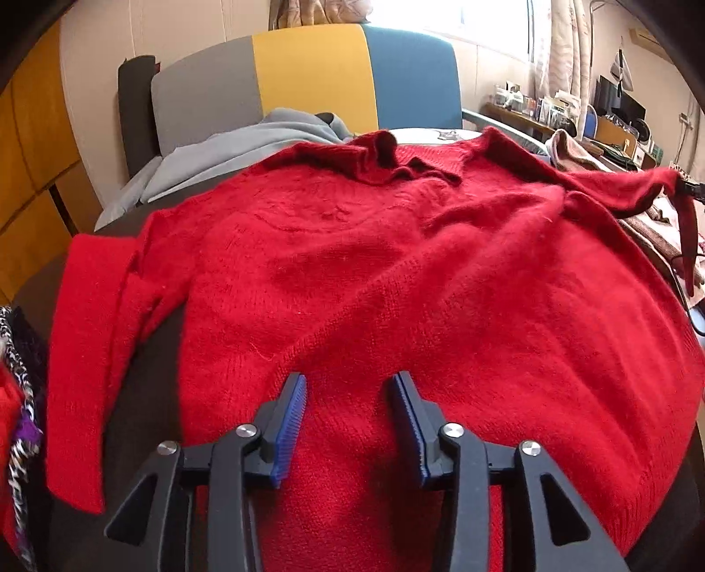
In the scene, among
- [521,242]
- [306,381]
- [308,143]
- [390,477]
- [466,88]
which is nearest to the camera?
[390,477]

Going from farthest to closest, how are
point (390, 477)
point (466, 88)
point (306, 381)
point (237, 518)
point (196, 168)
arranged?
1. point (466, 88)
2. point (196, 168)
3. point (306, 381)
4. point (390, 477)
5. point (237, 518)

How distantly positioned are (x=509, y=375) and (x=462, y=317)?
0.122 ft

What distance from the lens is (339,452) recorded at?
0.096m

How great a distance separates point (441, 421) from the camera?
0.083m

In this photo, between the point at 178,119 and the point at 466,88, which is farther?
the point at 466,88

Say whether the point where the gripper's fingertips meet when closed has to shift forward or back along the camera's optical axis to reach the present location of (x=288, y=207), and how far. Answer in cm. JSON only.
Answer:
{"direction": "forward", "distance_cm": 7.9}

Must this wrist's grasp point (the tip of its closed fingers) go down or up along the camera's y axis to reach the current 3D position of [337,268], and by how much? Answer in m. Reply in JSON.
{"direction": "up", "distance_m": 0.057}

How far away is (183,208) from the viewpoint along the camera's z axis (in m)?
0.241

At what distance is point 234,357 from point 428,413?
9.2cm

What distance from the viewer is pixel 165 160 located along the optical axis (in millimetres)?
554

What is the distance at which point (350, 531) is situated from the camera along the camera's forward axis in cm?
7.6

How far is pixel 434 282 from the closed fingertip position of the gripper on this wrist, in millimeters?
66

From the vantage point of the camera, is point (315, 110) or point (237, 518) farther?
point (315, 110)

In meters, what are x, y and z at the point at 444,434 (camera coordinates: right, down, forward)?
(0.030, 0.040, 0.074)

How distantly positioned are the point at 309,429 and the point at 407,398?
0.042 meters

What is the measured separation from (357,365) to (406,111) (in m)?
0.993

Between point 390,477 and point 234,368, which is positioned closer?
point 390,477

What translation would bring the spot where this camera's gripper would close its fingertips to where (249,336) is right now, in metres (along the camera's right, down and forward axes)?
(-0.049, -0.019, 0.000)

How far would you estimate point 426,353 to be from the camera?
0.118 meters

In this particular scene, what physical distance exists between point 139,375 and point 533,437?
0.225 metres

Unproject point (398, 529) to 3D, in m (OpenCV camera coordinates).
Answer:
(0.020, 0.085, 0.076)

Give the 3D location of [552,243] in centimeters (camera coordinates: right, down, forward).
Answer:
(15.9, -4.9, 16.2)

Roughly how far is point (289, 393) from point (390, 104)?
99.3cm

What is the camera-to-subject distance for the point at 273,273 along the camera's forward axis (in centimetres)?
15.9

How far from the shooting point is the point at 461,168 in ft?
0.797

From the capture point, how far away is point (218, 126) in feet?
2.181
